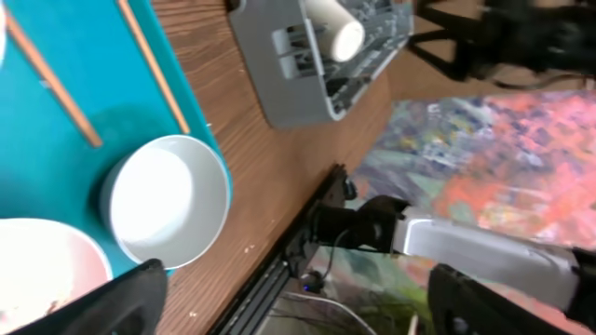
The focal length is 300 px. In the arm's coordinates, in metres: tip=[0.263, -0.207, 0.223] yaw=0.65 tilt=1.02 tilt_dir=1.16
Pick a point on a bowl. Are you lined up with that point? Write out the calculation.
Bowl: at (164, 206)
Going straight down, the gripper lands at: (47, 204)
Offset right in the image: about 0.096 m
Offset up in the image: about -0.013 m
Image right, in the arm's axes = (cos(yaw), sin(yaw)) = (cos(0.65), sin(0.65)) = (0.796, 0.605)
Image up, in the arm's axes = (-sin(yaw), cos(yaw)) = (-0.605, 0.796)
Move = offset right * image right + offset up * image up = 0.096 * (0.796, 0.605) + (-0.013) * (-0.605, 0.796) = (0.084, 0.048) m
Target = tip + move = (0.263, -0.207) + (0.084, 0.048) = (0.347, -0.159) m
Length of the move = sqrt(0.084^2 + 0.048^2) = 0.097 m
Lined up (within 0.02 m)? 0.097 >= 0.02, so no
